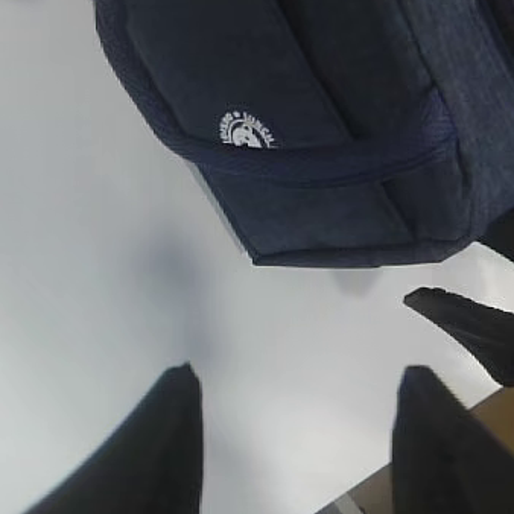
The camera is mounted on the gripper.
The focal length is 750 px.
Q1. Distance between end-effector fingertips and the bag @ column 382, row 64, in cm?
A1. Approximately 16.0 cm.

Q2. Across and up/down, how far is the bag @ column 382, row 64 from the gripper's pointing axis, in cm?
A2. 2.8 cm to the right / 3.6 cm up.

